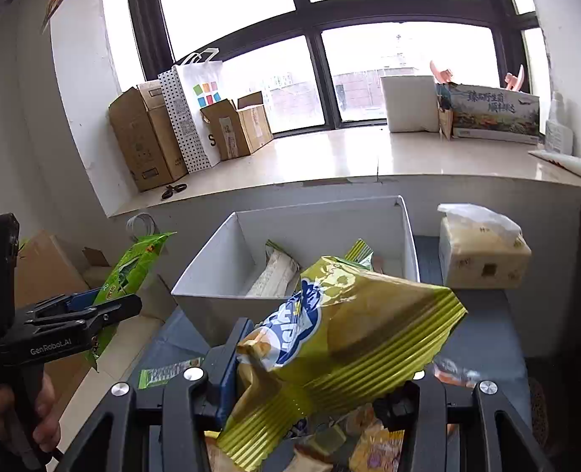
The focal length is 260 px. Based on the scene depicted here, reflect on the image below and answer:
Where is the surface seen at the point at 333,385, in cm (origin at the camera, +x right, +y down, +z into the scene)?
(1.3, 4.5, 6.8)

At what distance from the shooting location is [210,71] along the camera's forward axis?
32.25 inches

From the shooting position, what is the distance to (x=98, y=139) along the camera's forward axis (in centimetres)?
72.5

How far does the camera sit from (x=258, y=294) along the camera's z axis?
354 millimetres

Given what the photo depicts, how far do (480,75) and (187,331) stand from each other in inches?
46.82

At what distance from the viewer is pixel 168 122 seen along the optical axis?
0.781 metres

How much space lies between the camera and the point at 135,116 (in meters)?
0.719

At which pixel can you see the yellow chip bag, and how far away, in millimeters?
(348, 337), 71 millimeters

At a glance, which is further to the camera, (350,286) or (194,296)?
(194,296)

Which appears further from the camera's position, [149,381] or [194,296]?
[149,381]

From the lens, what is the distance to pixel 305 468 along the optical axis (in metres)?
0.171

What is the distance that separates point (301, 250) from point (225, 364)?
1.240 ft

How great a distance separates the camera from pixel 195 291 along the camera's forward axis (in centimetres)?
34.0

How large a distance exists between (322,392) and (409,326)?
33 mm

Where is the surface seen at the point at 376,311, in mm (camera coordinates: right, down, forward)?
(25, 22, 71)

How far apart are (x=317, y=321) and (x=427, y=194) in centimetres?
42.0

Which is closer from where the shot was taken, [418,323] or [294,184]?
[418,323]

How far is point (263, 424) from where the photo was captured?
0.067 meters
